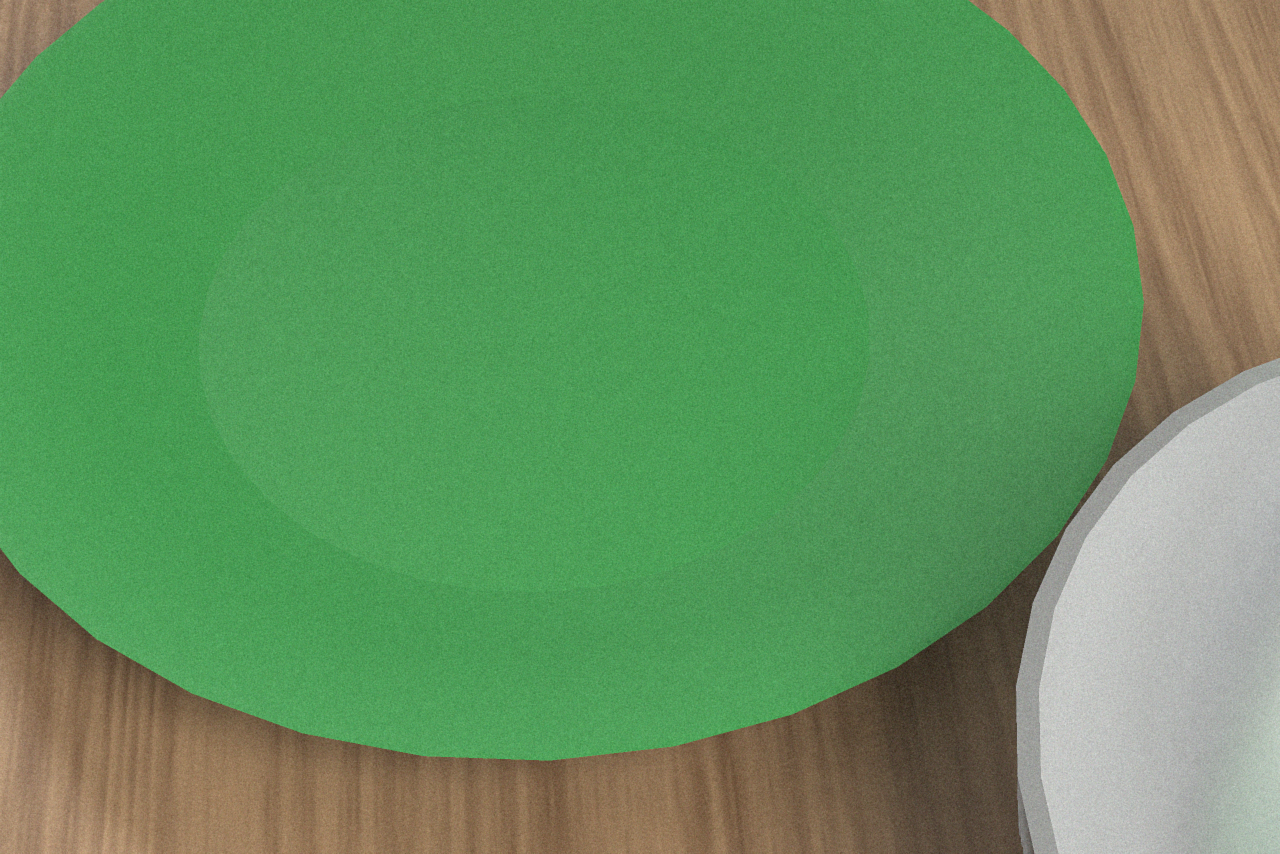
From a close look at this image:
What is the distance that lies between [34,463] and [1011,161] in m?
0.183

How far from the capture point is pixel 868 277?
17.56 inches

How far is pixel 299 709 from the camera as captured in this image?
1.185ft

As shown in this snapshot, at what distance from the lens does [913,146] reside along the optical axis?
458 mm

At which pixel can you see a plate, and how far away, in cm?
(547, 352), 43.4 cm

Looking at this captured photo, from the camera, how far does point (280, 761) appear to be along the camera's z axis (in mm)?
383

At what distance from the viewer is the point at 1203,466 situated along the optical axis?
35.9 centimetres

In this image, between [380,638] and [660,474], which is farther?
[660,474]

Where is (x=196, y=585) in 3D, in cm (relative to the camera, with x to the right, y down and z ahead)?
(-7.1, 2.5, 38.7)

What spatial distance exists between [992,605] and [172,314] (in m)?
0.155

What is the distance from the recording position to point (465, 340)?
1.430 ft

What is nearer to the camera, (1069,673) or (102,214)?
(1069,673)

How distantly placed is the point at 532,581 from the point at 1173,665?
105 millimetres

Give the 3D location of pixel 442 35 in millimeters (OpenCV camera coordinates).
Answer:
(-39, -78, 481)

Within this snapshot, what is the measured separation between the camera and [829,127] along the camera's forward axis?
0.466 m

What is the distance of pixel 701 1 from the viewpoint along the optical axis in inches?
18.96

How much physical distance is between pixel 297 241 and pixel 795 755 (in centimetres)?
14.1

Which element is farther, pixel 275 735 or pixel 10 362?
pixel 10 362
